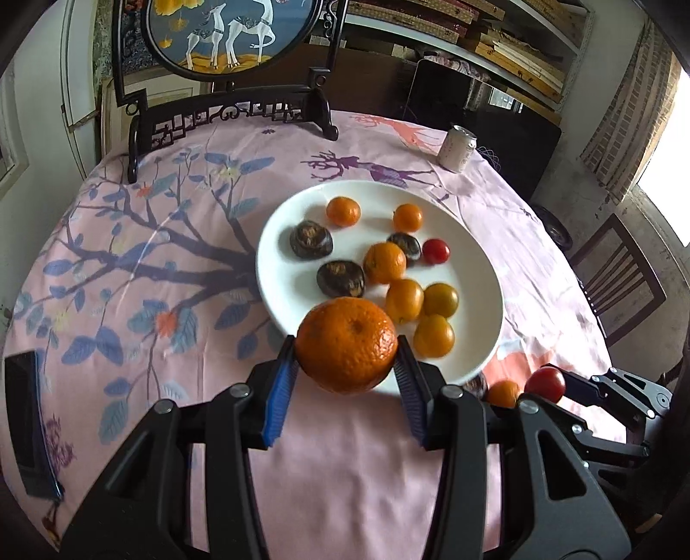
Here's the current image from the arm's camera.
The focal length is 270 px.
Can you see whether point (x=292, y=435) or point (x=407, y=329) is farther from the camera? Point (x=407, y=329), it's more distant.
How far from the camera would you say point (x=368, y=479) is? It's about 153 mm away.
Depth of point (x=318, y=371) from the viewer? Looks like 100 mm.
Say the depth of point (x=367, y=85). About 937 mm from the camera.
